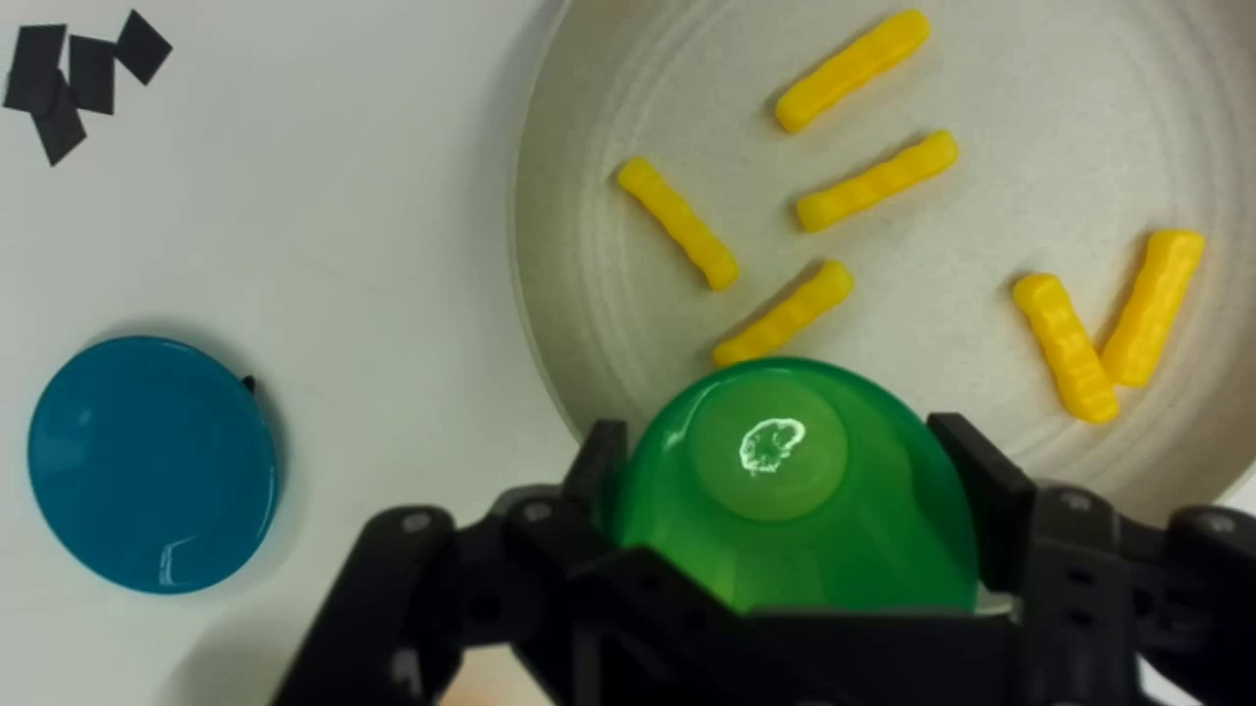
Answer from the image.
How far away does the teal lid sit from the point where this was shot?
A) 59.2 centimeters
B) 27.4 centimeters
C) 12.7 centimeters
B
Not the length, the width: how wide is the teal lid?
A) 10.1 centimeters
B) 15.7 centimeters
A
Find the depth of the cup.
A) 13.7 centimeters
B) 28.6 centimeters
A
